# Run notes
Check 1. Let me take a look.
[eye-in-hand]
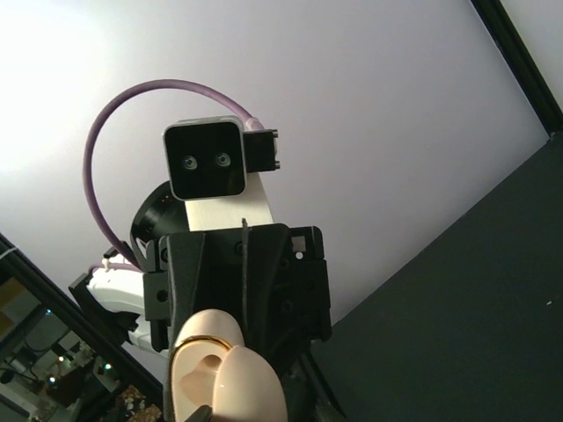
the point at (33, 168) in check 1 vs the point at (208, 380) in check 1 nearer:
point at (208, 380) in check 1
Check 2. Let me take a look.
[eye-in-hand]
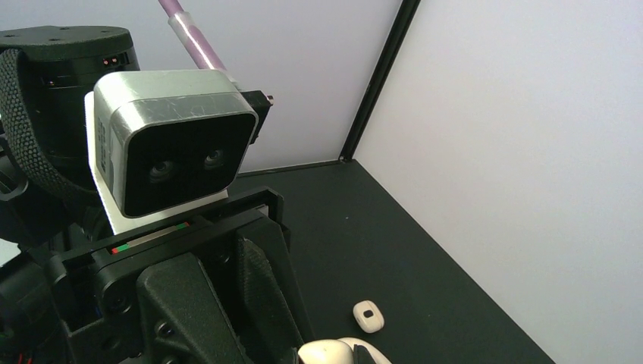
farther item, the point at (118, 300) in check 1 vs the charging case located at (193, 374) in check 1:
point at (118, 300) in check 1
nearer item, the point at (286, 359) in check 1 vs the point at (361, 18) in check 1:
point at (286, 359) in check 1
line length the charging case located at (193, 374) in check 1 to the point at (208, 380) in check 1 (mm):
5
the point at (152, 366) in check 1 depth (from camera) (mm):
801
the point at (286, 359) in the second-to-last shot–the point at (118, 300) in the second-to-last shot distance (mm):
321
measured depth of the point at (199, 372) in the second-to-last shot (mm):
118
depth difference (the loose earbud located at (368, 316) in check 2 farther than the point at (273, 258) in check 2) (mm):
431
